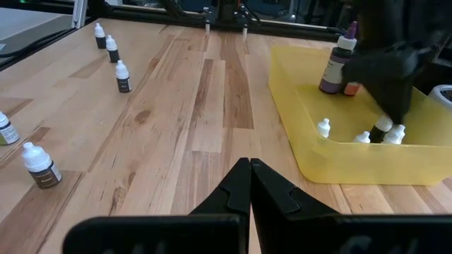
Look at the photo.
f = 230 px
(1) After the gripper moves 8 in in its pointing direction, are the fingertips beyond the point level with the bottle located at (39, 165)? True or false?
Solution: true
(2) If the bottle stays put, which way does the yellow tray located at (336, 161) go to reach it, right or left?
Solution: left
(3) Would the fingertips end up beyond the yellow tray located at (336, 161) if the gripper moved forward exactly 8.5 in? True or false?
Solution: true
